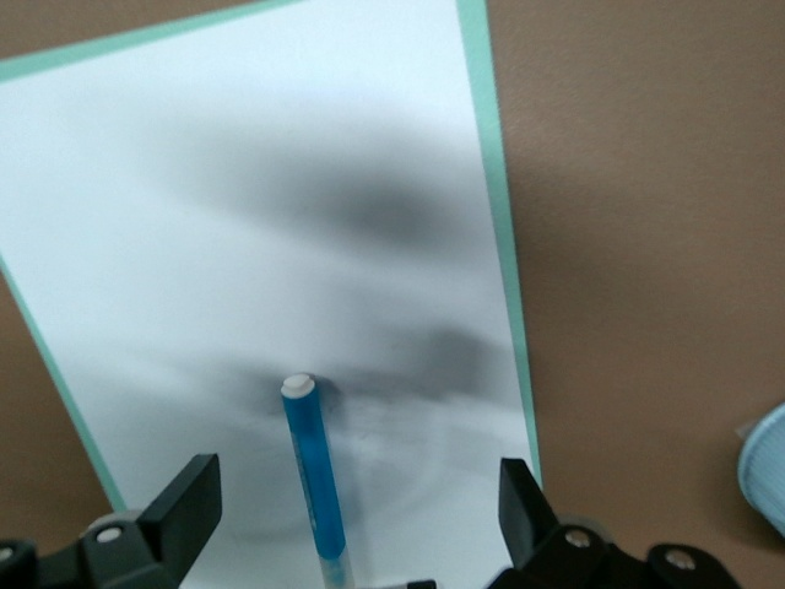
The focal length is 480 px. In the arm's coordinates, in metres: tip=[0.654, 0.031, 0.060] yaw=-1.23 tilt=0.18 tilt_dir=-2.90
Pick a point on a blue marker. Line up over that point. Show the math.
Blue marker: at (314, 480)
Where the gripper would land: (373, 388)
Gap right in the picture ≈ -0.029 m
Gap up in the picture ≈ -0.043 m
Picture right, in the arm's axes = (cos(yaw), sin(yaw)) = (cos(-1.23), sin(-1.23)) = (0.334, -0.942)
Picture up, in the arm's axes = (-sin(yaw), cos(yaw)) = (0.942, 0.334)
Move = gap right × picture right + gap up × picture up = -0.029 × (0.334, -0.942) + (-0.043) × (0.942, 0.334) = (-0.050, 0.013) m
Goal = tip + move = (0.654, 0.031) + (-0.050, 0.013) = (0.604, 0.044) m
Length of the move = √((-0.050)² + 0.013²) = 0.052 m
Lined up to begin with (within 0.02 m)? 0.052 ≥ 0.02, so no
